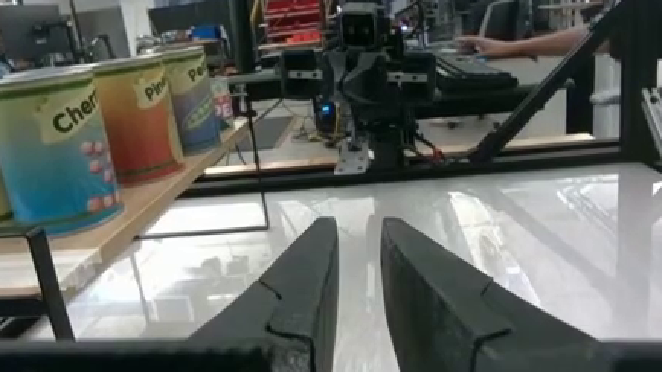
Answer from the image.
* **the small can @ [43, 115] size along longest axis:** 97mm
